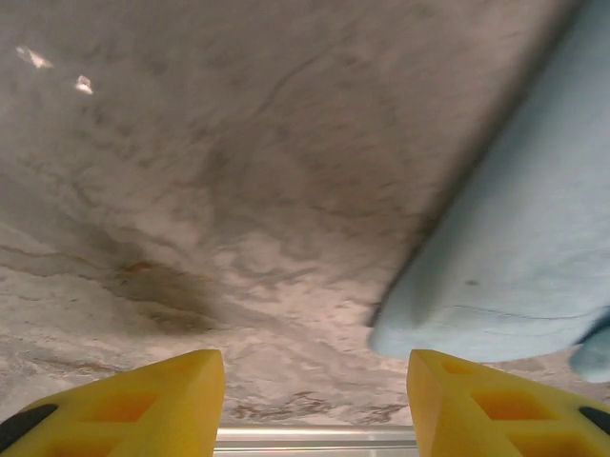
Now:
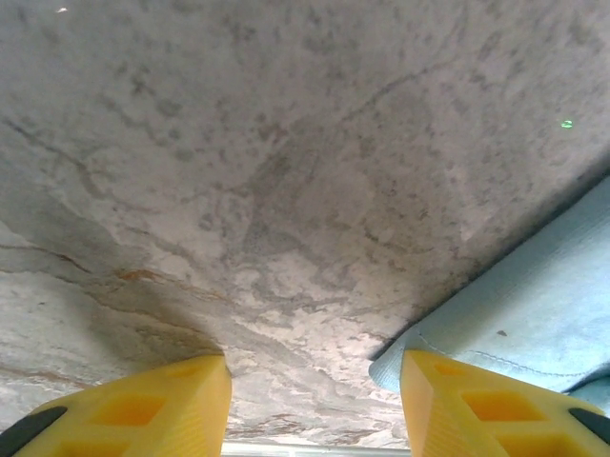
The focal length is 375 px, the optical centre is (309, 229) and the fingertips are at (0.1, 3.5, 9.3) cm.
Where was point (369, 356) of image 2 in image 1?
[363, 323]
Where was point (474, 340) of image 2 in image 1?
[447, 292]
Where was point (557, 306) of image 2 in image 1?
[514, 247]
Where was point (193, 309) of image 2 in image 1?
[190, 293]
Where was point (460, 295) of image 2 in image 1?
[423, 252]
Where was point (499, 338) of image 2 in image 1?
[471, 288]
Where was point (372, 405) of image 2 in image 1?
[387, 376]
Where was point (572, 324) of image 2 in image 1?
[542, 264]
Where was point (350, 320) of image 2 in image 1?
[329, 288]
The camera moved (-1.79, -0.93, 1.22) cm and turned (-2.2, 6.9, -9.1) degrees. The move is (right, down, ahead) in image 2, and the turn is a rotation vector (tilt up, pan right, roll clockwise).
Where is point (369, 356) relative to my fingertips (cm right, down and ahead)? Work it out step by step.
In image 1: (363, 323)
Lens distortion: small
Without the rotation = (363, 323) rotated by (2.2, -6.9, 9.1) degrees = (303, 311)
Parallax in x = 303 - 369 = -66 px
Pixels from centre = 303 - 309 = -6 px
Depth = (focal length * move right - pixels from centre * move ahead) / parallax = (375 * (-1.79) - (-6) * 1.22) / (-66) = (-671.25 - (-7.32)) / (-66) = -663.93 / (-66) = 10.1 cm
Right of the camera = (x - centre x) * depth / focal length = (369 - 309) * 10.1 / 375 = 1.6 cm
Down from the camera = (y - centre y) * depth / focal length = (356 - 229) * 10.1 / 375 = 3.4 cm
From the fingertips = (right, down, depth) - fingertips = (1.6, 3.4, 10.1) - (0.1, 3.5, 9.3) = (1.5, -0.1, 0.8) cm
Between the fingers? maybe
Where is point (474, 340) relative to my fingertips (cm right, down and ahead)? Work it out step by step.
In image 1: (447, 292)
Lens distortion: small
Without the rotation = (447, 292) rotated by (2.2, -6.9, 9.1) degrees = (387, 292)
Parallax in x = 387 - 474 = -87 px
Pixels from centre = 387 - 309 = 78 px
Depth = (focal length * move right - pixels from centre * move ahead) / parallax = (375 * (-1.79) - 78 * 1.22) / (-87) = (-671.25 - 95.16) / (-87) = -766.41 / (-87) = 8.8 cm
Right of the camera = (x - centre x) * depth / focal length = (474 - 309) * 8.8 / 375 = 3.9 cm
Down from the camera = (y - centre y) * depth / focal length = (340 - 229) * 8.8 / 375 = 2.6 cm
From the fingertips = (right, down, depth) - fingertips = (3.9, 2.6, 8.8) - (0.1, 3.5, 9.3) = (3.8, -0.9, -0.5) cm
Between the fingers? maybe
